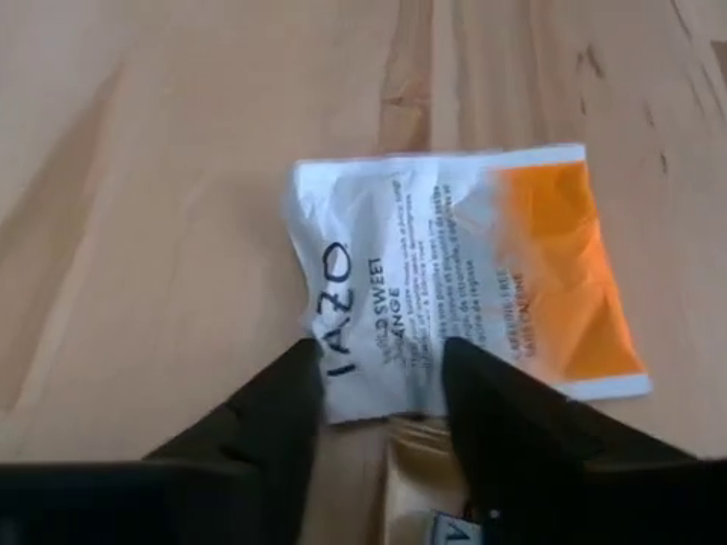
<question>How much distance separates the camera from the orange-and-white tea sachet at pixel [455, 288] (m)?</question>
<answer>0.093 meters</answer>
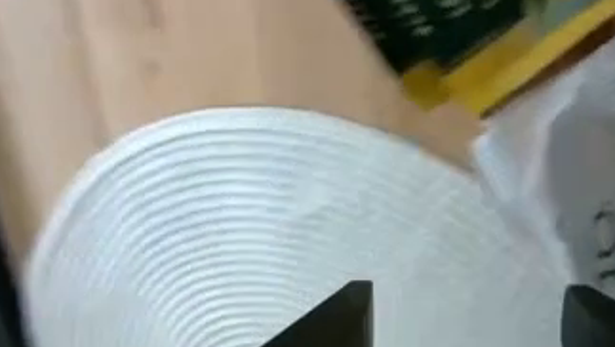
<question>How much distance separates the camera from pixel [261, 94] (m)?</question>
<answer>0.252 meters</answer>
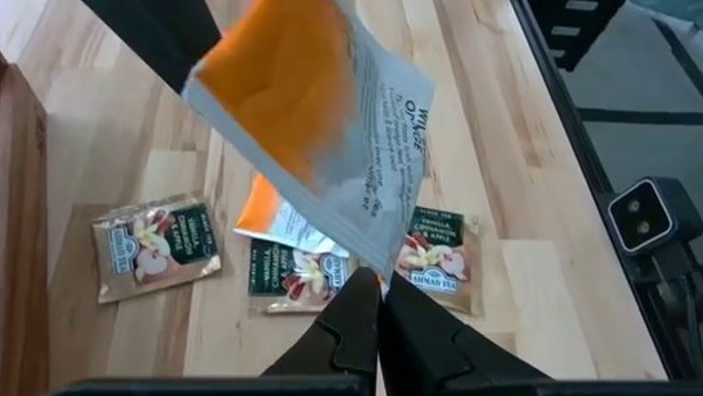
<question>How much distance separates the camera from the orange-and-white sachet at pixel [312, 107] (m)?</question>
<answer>0.081 meters</answer>
